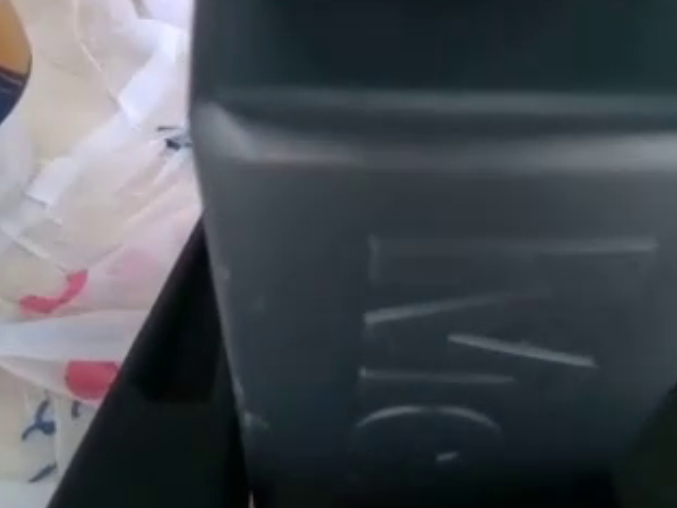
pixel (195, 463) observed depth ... 3.0 in
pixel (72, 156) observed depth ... 6.1 in
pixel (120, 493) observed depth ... 2.9 in
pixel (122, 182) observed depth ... 6.1 in
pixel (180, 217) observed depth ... 6.0 in
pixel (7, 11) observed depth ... 5.1 in
